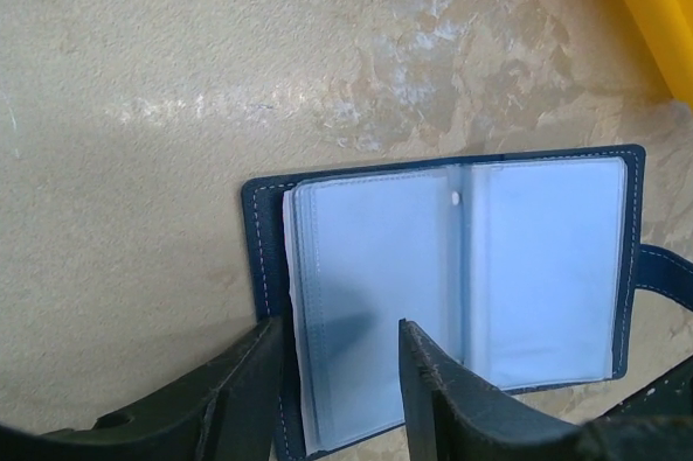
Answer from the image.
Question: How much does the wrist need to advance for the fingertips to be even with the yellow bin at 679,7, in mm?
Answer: 104 mm or so.

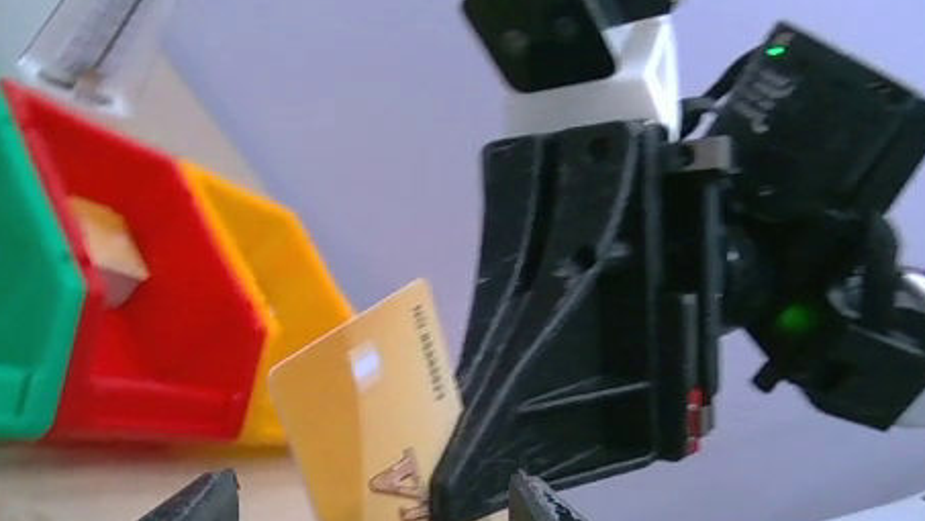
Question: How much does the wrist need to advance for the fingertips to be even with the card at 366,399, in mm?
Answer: 33 mm or so.

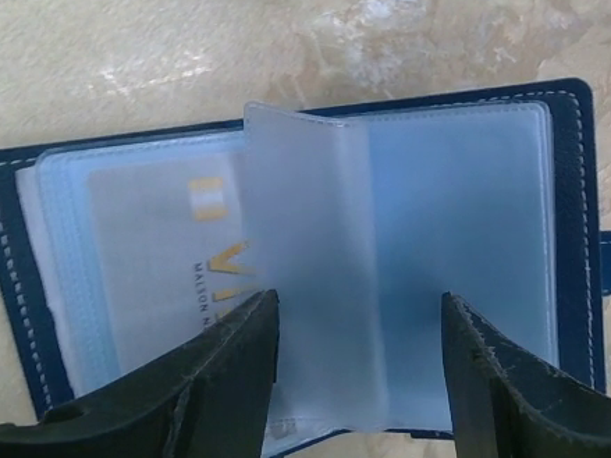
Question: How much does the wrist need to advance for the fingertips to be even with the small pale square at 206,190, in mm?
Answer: 17 mm or so.

